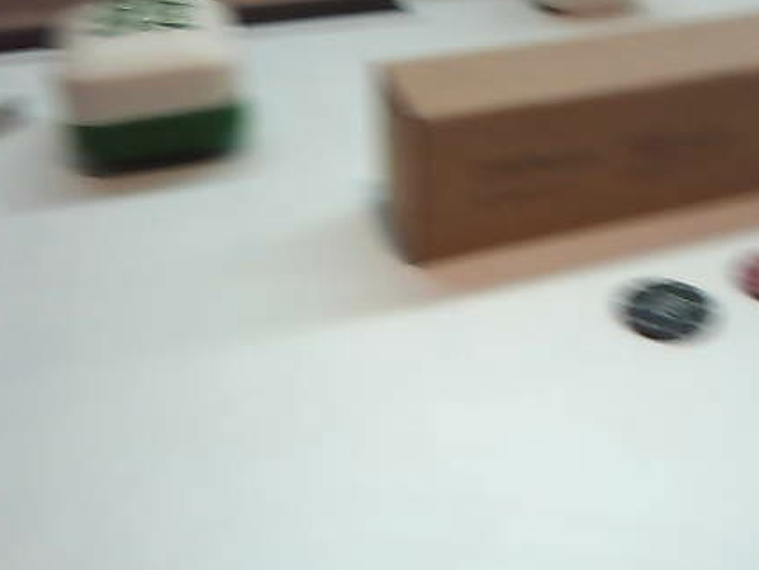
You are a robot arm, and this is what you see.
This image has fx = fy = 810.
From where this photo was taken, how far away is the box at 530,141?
32.9 centimeters.
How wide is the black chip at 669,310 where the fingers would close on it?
3.4 centimeters.
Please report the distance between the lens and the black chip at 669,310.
32.5 centimeters.
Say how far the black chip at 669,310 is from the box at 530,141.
8.9 centimeters.
